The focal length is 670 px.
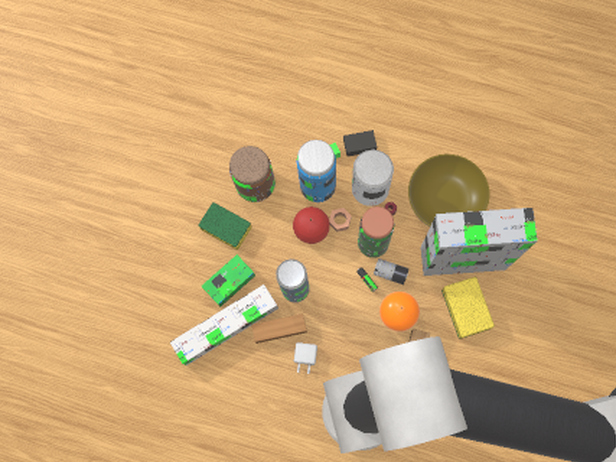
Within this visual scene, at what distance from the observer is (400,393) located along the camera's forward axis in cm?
74.8

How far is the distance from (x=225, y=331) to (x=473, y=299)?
1.508ft

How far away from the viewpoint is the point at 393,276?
1.236 meters

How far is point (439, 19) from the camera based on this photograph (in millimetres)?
1419

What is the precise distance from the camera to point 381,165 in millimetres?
1213

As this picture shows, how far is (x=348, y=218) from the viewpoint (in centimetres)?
128.1

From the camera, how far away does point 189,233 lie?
130.6 centimetres

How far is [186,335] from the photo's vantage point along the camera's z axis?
3.978ft

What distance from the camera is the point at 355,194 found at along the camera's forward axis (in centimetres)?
128.6

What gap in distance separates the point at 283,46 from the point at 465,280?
0.613 meters

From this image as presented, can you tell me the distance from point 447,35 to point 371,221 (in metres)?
0.503

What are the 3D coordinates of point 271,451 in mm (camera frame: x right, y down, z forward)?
(-65, 396, 1184)

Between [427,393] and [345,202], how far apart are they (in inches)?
24.40

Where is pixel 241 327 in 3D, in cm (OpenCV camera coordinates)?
(-12.0, 17.5, 121.3)

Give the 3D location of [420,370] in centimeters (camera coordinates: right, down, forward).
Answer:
(12.9, 16.0, 75.1)

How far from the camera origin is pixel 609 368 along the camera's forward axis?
1.200 metres
